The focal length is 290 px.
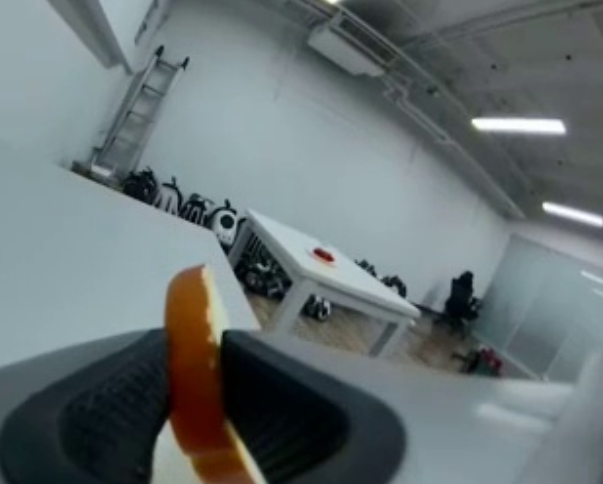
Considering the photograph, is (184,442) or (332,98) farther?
(332,98)

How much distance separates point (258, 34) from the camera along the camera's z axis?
3.059m

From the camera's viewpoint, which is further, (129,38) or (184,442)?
(129,38)

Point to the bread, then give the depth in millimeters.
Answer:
[188,350], 106 millimeters

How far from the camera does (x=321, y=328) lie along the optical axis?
2.753 m

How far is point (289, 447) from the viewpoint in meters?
0.085

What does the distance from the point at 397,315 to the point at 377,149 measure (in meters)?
3.590

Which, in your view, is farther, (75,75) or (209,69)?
(209,69)

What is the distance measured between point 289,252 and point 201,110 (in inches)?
106.51

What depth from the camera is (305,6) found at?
9.340 feet

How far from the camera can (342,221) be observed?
14.303 feet

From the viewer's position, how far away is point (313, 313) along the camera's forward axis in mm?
2889

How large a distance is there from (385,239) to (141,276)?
4.724 m

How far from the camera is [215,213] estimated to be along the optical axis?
3.054 m

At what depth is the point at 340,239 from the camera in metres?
4.438

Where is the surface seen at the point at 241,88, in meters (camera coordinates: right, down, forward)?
(-0.623, -1.808, 3.158)

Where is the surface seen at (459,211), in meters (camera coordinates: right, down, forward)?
(2.891, -0.459, 5.525)

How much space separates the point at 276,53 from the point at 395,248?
11.240 feet
